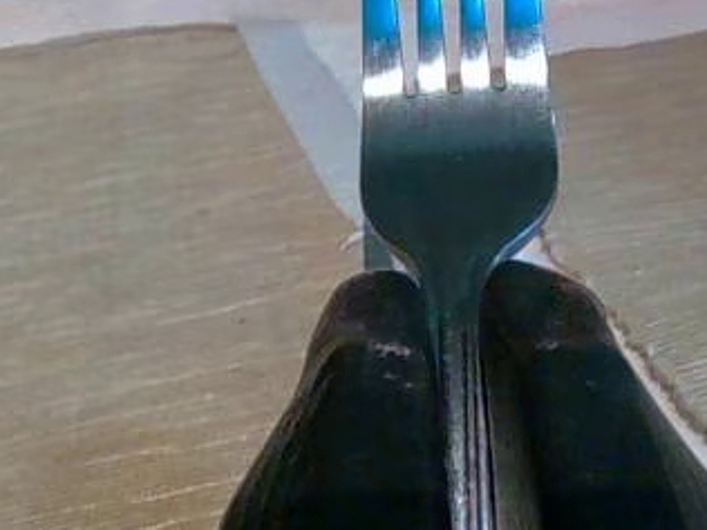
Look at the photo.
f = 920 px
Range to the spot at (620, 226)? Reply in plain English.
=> 181mm, roughly.
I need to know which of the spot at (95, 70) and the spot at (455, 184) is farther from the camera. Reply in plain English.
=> The spot at (95, 70) is further.
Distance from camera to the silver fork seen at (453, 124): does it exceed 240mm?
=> nope
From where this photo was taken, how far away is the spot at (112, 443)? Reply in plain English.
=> Around 141mm.
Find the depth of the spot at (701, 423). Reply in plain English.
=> I'd say 131mm.
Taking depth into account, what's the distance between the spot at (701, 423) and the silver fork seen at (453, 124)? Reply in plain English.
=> Approximately 57mm.
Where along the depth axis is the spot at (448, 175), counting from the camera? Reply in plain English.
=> I'd say 117mm.
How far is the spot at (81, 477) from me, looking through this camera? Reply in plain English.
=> Its depth is about 136mm.
